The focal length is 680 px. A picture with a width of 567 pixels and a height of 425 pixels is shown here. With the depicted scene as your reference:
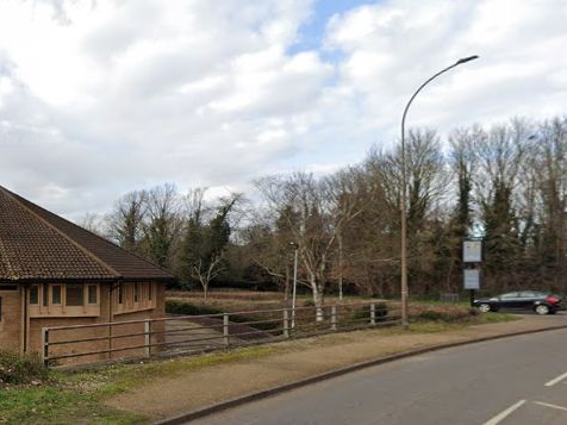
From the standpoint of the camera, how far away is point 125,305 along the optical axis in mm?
28962

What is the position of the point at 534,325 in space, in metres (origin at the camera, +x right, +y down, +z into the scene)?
(10.09, 4.55, 27.68)

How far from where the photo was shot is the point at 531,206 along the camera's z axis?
199ft

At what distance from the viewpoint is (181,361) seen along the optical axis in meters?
14.2

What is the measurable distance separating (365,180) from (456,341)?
113 feet

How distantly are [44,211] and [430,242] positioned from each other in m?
36.2

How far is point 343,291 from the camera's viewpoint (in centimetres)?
6877

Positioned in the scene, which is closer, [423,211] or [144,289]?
[144,289]

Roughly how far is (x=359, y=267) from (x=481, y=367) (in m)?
36.5

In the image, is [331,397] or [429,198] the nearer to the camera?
[331,397]

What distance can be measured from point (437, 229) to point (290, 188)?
1689 centimetres

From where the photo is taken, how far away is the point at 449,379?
508 inches

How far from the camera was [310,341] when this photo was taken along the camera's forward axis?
18.5m

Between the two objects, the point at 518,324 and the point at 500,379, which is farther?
the point at 518,324

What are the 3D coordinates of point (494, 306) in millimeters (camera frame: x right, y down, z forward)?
(12613, 5615, 41012)

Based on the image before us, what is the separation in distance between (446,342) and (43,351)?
1168cm

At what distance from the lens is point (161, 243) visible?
7851cm

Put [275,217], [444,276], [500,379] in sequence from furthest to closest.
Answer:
[444,276], [275,217], [500,379]

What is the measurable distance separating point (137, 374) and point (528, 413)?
659 centimetres

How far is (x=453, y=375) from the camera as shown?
13.4 meters

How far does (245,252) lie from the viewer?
208ft

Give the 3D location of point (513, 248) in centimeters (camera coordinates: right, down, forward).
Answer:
(2027, 314, 6049)

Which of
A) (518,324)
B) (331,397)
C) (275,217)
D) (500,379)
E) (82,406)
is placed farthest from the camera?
(275,217)
